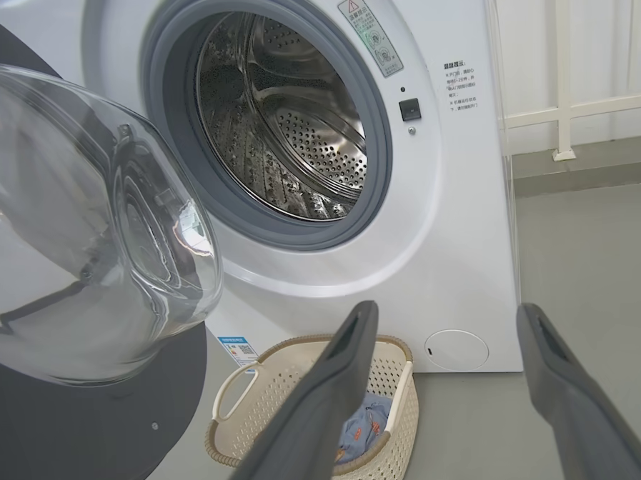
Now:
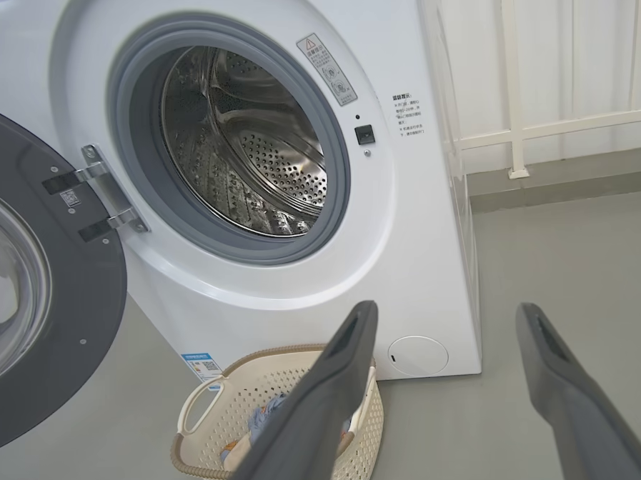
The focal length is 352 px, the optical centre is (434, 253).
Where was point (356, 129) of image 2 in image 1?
[401, 103]
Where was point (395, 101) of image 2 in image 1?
[446, 70]
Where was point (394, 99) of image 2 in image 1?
[445, 68]
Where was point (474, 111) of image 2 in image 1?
[518, 88]
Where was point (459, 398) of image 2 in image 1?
[499, 395]
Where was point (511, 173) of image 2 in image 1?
[556, 155]
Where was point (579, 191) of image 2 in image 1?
[630, 176]
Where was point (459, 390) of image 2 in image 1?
[500, 387]
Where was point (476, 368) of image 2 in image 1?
[519, 365]
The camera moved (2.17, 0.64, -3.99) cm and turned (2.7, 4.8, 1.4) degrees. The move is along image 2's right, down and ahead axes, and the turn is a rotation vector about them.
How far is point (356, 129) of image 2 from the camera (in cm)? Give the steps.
In image 1: (401, 103)
Lens distortion: small
Without the rotation = (401, 103) rotated by (-2.7, -4.8, -1.4) degrees = (368, 122)
Disparity in x = 368 - 356 = 12 px
Pixels from centre = 368 - 434 = -66 px
Depth = (focal length * move right - pixels from centre * move ahead) / disparity = (352 * 2.17 - (-66) * (-3.99)) / 12 = (763.84 - 263.34) / 12 = 500.5 / 12 = 41.7 cm
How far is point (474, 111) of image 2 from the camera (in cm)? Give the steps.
In image 1: (518, 88)
Lens distortion: small
Without the rotation = (518, 88) rotated by (-2.7, -4.8, -1.4) degrees = (482, 109)
Disparity in x = 482 - 474 = 8 px, too small to triangulate
Depth: about 117.3 cm
